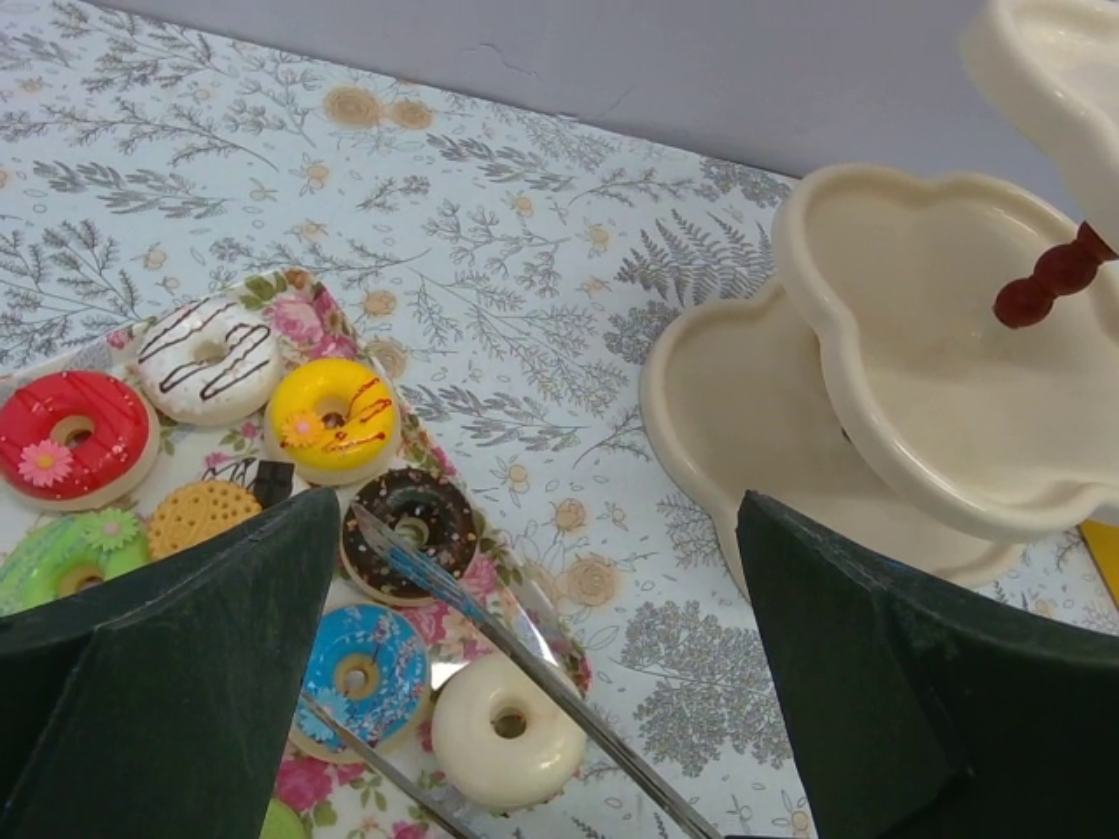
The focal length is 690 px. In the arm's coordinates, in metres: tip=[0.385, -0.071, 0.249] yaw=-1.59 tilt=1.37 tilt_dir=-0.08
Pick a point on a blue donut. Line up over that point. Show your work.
Blue donut: pixel (368, 668)
Where the gripper would land: (425, 652)
Gap right in the image ≈ -0.025 m
Gap up in the image ≈ -0.008 m
Image right, in the arm's axes = (cos(yaw), sin(yaw)) = (cos(-1.59), sin(-1.59)) = (-0.019, -1.000)
Image up, in the arm's axes = (-sin(yaw), cos(yaw)) = (1.000, -0.019)
Move = gap right · image right + gap up · image up = -0.025 · (-0.019, -1.000) + (-0.008) · (1.000, -0.019) = (-0.008, 0.025) m
Target = tip + move = (0.385, -0.071) + (-0.008, 0.025) = (0.377, -0.046) m
Length of the move = √((-0.008)² + 0.025²) = 0.026 m
Lined up before the move (within 0.02 m)? 0.026 ≥ 0.02, so no
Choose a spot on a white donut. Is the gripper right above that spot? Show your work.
White donut: pixel (530, 764)
Where the gripper would land: (425, 652)
Gap right in the image ≈ 0.047 m
Gap up in the image ≈ -0.047 m
Image right, in the arm's axes = (cos(yaw), sin(yaw)) = (cos(-1.59), sin(-1.59)) = (-0.019, -1.000)
Image up, in the arm's axes = (-sin(yaw), cos(yaw)) = (1.000, -0.019)
Move = gap right · image right + gap up · image up = 0.047 · (-0.019, -1.000) + (-0.047) · (1.000, -0.019) = (-0.048, -0.046) m
Target = tip + move = (0.385, -0.071) + (-0.048, -0.046) = (0.337, -0.117) m
Length of the move = √((-0.048)² + (-0.046)²) = 0.066 m
Lined up (within 0.02 m)? 0.066 ≥ 0.02, so no
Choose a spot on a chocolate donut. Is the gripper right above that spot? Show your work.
Chocolate donut: pixel (417, 502)
Where the gripper would land: (425, 652)
Gap right in the image ≈ -0.010 m
Gap up in the image ≈ 0.072 m
Image right, in the arm's axes = (cos(yaw), sin(yaw)) = (cos(-1.59), sin(-1.59)) = (-0.019, -1.000)
Image up, in the arm's axes = (-sin(yaw), cos(yaw)) = (1.000, -0.019)
Move = gap right · image right + gap up · image up = -0.010 · (-0.019, -1.000) + 0.072 · (1.000, -0.019) = (0.072, 0.009) m
Target = tip + move = (0.385, -0.071) + (0.072, 0.009) = (0.457, -0.062) m
Length of the move = √(0.072² + 0.009²) = 0.073 m
Lined up (within 0.02 m)? 0.073 ≥ 0.02, so no
